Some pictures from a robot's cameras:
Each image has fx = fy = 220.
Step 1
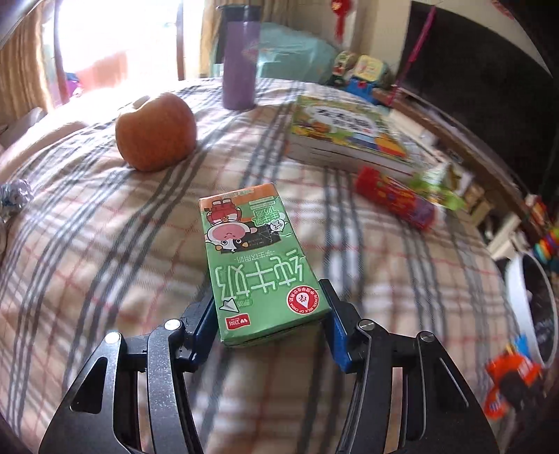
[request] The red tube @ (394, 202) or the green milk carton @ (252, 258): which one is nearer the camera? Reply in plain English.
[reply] The green milk carton, it seems.
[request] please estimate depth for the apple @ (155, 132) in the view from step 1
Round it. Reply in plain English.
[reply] 17 centimeters.
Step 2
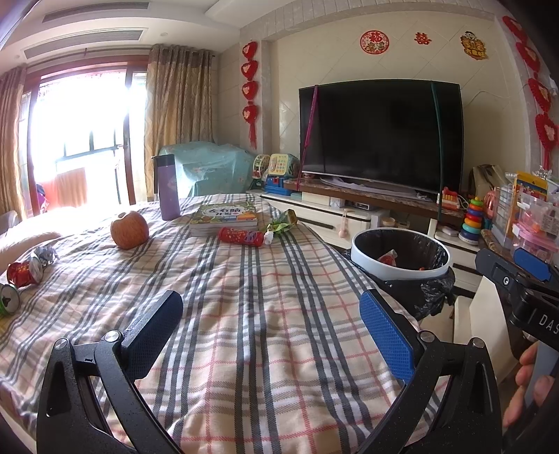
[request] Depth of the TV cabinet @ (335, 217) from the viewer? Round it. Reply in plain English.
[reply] Roughly 134 centimeters.
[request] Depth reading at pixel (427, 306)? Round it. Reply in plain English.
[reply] About 25 centimeters from the camera.
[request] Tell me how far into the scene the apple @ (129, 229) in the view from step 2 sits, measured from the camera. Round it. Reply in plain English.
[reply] Close to 40 centimeters.
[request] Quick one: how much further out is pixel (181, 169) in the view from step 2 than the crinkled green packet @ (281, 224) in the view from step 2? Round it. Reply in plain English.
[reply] That's about 140 centimeters.
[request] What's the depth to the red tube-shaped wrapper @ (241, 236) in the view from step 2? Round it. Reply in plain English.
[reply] 42 centimeters, roughly.
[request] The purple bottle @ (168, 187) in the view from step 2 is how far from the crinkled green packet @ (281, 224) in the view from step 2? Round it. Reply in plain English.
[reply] roughly 36 centimeters
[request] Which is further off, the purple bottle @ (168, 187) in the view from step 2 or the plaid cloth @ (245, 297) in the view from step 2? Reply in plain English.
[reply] It would be the purple bottle.
